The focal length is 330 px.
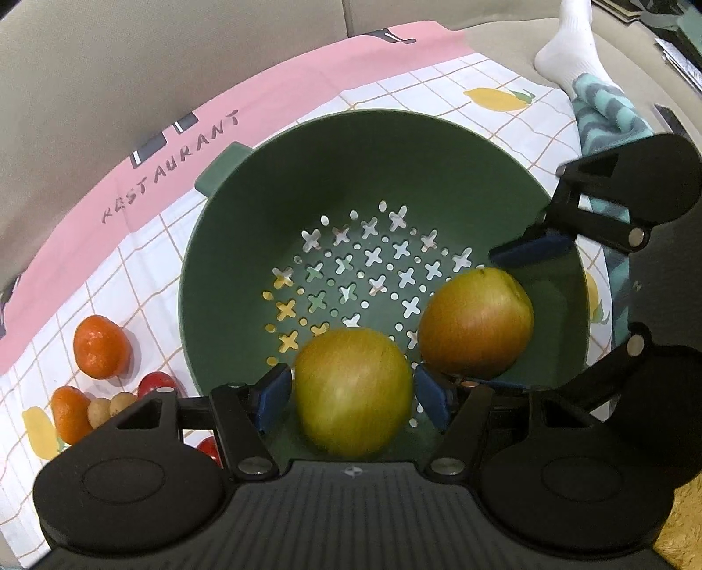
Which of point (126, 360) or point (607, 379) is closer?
point (607, 379)

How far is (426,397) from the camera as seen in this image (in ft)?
0.41

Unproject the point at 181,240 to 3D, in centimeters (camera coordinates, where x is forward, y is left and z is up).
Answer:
(23.1, 13.5, 4.2)

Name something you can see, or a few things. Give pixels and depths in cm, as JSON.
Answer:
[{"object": "yellow-green pear", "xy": [353, 393], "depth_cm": 13.0}, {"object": "green perforated colander", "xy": [246, 246], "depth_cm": 17.2}, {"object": "red-tinged pear", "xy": [476, 322], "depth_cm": 14.9}]

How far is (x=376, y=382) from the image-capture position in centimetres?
13.3

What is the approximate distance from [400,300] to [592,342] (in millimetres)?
146

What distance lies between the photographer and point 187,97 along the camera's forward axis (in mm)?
280

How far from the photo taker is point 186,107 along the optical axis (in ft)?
0.94

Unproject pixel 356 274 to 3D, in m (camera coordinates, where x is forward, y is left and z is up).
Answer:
(0.221, -0.003, 0.013)

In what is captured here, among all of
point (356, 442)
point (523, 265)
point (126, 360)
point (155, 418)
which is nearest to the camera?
point (155, 418)

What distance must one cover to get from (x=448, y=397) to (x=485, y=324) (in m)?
0.06

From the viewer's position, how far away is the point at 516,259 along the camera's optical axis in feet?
0.53

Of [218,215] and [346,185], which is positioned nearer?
[218,215]

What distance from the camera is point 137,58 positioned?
0.21 metres

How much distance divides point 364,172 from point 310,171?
0.120 feet

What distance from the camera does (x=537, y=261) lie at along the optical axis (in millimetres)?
153

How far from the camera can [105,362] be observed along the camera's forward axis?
0.561 ft

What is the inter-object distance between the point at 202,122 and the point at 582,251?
36.6 centimetres
